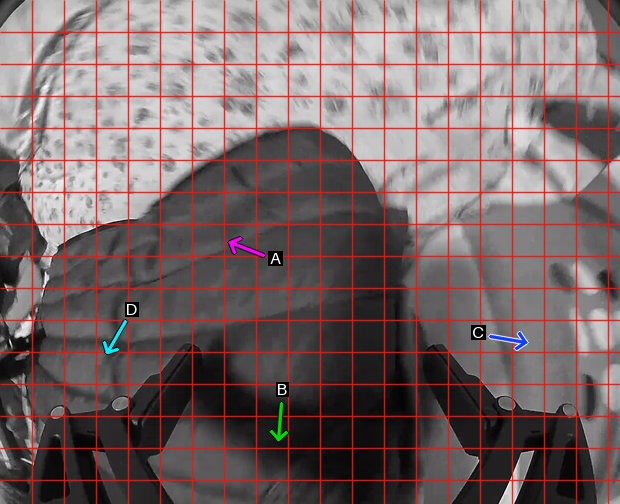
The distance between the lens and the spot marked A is 15 centimeters.
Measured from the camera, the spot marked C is 13 centimeters away.
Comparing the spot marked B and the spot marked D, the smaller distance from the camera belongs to the spot marked B.
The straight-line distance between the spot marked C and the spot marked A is 21 centimeters.
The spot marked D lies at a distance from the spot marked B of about 14 centimeters.
